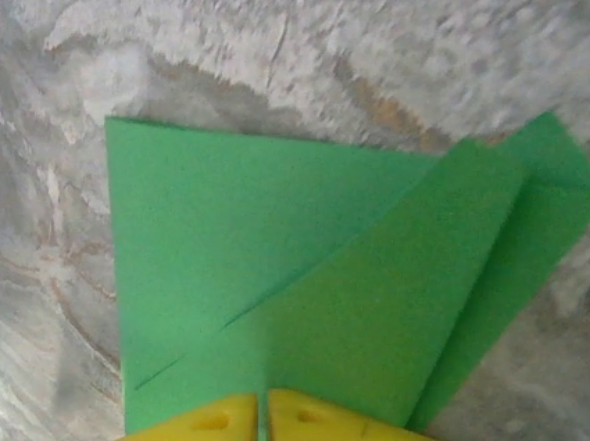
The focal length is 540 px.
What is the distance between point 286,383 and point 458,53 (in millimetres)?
58

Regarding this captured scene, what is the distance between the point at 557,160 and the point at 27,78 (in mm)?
121

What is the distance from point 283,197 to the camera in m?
0.084

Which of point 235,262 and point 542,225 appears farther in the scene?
point 235,262

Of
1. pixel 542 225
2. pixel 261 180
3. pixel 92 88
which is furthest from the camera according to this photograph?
pixel 92 88

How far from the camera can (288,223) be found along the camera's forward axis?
0.278 ft

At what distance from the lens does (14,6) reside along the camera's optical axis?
126mm

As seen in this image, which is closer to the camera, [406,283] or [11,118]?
[406,283]

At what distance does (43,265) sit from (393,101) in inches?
4.39

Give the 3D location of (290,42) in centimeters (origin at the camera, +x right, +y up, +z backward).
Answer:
(-0.1, 2.6, -7.9)

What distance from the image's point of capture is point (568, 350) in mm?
64

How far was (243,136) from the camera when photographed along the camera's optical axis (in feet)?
0.283

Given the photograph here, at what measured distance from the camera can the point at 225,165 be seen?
90mm

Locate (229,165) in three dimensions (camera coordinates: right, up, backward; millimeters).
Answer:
(-11, 9, -90)

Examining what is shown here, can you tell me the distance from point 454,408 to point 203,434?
0.034 meters

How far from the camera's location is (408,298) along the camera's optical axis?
7.3cm

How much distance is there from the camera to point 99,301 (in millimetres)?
128

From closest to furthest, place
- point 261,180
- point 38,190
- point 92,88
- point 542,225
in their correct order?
1. point 542,225
2. point 261,180
3. point 92,88
4. point 38,190

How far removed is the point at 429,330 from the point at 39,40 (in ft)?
0.354

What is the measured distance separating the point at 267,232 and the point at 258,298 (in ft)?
0.040

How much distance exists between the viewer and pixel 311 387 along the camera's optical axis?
0.287ft

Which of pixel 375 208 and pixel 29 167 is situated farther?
pixel 29 167

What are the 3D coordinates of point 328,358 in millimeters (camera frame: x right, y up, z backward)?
(5, -21, -84)
